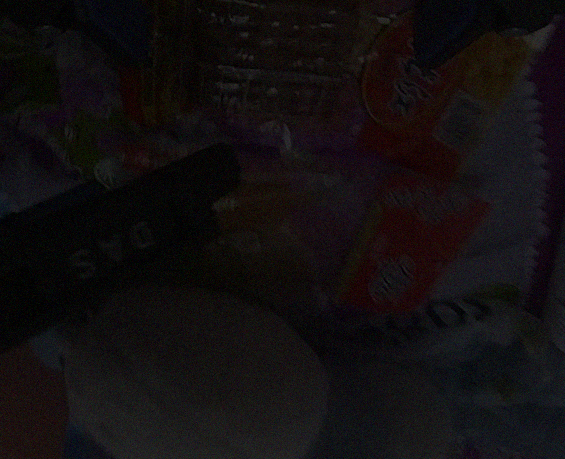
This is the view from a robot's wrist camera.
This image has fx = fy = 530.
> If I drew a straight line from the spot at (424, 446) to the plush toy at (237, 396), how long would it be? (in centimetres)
12.2
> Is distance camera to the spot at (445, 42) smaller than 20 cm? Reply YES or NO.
YES.
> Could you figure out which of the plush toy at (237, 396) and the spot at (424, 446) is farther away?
spot at (424, 446)
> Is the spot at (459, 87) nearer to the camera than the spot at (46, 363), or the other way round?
spot at (459, 87)
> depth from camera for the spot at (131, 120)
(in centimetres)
20.0
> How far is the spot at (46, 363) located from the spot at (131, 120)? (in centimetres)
16.4
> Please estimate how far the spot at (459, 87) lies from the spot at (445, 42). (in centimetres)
7.1
